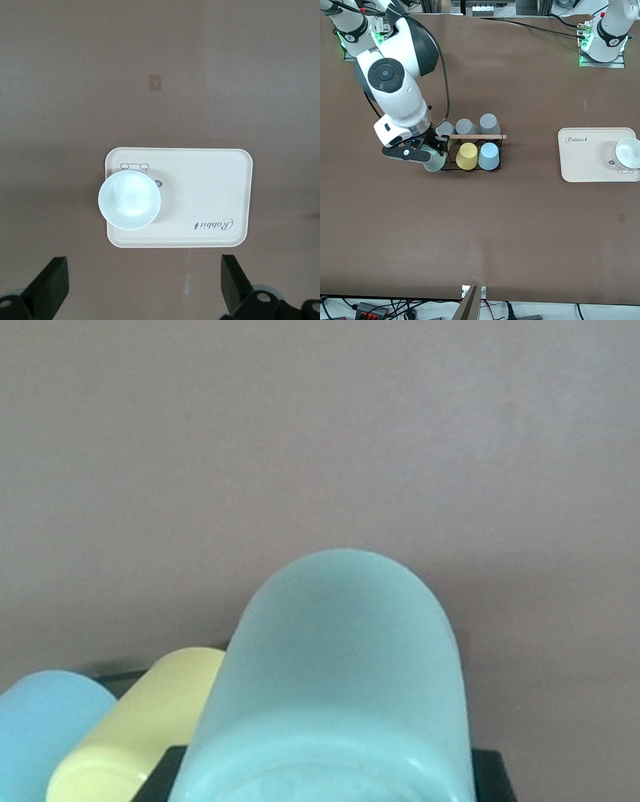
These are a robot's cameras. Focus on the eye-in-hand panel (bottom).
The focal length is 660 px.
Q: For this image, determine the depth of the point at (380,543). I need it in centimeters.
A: 38.3 cm
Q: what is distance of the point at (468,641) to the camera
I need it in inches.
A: 15.0 in
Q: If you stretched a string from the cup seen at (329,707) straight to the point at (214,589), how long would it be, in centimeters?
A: 29.4 cm
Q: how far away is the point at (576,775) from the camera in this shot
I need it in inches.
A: 14.9 in
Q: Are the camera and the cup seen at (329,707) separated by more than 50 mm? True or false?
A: true
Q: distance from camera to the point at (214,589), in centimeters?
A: 40.4 cm
